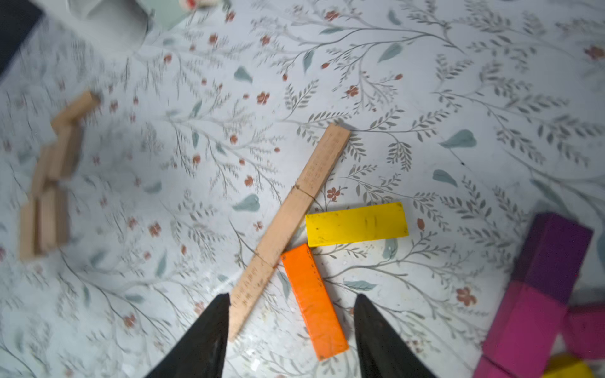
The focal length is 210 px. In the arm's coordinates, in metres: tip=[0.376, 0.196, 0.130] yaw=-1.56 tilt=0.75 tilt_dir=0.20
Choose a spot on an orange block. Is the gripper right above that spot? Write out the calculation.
Orange block: pixel (313, 300)
Going straight down, the gripper lands at: (314, 276)
Gap right in the image ≈ -0.002 m
Gap up in the image ≈ -0.019 m
Image right, in the arm's axes = (cos(yaw), sin(yaw)) = (cos(-1.56), sin(-1.56)) = (0.011, -1.000)
Image up, in the arm's axes = (-sin(yaw), cos(yaw)) = (1.000, 0.011)
Move = gap right · image right + gap up · image up = -0.002 · (0.011, -1.000) + (-0.019) · (1.000, 0.011) = (-0.019, 0.002) m
Goal = tip + move = (0.376, 0.196) + (-0.019, 0.002) = (0.357, 0.198) m
Distance to move = √((-0.019)² + 0.002²) = 0.019 m
Lined up (within 0.02 m)? 0.019 < 0.02, so yes
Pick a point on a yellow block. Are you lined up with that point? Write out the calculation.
Yellow block: pixel (356, 224)
Going straight down, the gripper lands at: (314, 276)
Gap right in the image ≈ 0.040 m
Gap up in the image ≈ 0.045 m
Image right, in the arm's axes = (cos(yaw), sin(yaw)) = (cos(-1.56), sin(-1.56)) = (0.011, -1.000)
Image up, in the arm's axes = (-sin(yaw), cos(yaw)) = (1.000, 0.011)
Move = gap right · image right + gap up · image up = 0.040 · (0.011, -1.000) + 0.045 · (1.000, 0.011) = (0.045, -0.040) m
Goal = tip + move = (0.376, 0.196) + (0.045, -0.040) = (0.421, 0.156) m
Distance to move = √(0.045² + (-0.040)²) = 0.060 m
Lined up (within 0.02 m)? 0.060 ≥ 0.02, so no
